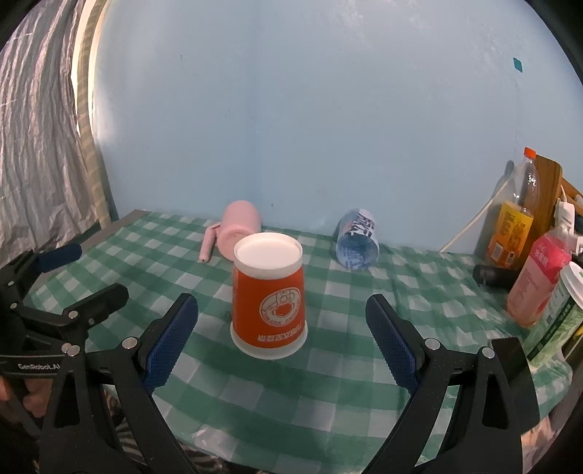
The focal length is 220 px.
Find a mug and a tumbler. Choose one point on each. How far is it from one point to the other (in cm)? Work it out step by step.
Mug: at (238, 229), depth ~ 32.6 cm
Tumbler: at (357, 238), depth ~ 32.3 cm
Offset across the image ~ 17.8 cm
Depth offset = 32.6 - 32.3 = 0.3 cm
Distance = sqrt(offset across the image**2 + depth offset**2) = sqrt(17.8**2 + 0.3**2) = 17.8 cm
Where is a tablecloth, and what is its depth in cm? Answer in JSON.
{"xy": [328, 382], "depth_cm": 18.3}
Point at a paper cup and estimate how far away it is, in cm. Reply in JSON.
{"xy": [269, 298], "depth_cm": 17.7}
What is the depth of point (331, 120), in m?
0.353
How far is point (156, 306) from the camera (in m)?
0.259
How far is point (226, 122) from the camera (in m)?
0.397
